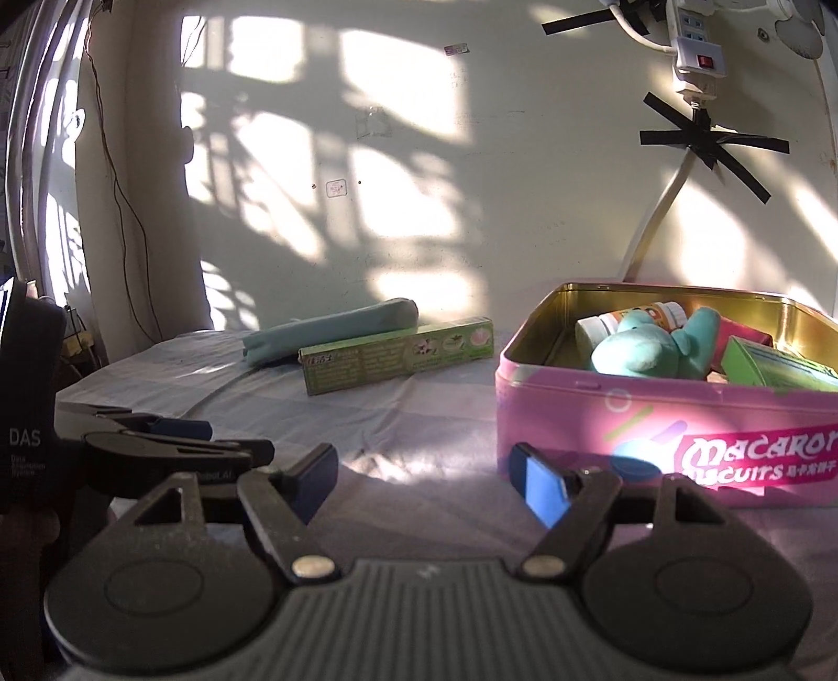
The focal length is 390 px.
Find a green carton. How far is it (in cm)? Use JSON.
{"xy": [376, 358], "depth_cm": 37.1}
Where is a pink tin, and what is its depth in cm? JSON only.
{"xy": [758, 445], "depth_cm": 13.6}
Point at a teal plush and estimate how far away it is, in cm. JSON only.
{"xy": [641, 348], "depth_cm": 23.0}
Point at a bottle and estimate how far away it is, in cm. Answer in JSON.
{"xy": [592, 329], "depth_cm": 31.5}
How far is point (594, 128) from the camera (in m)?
0.382
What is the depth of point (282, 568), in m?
0.057
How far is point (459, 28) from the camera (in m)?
0.372
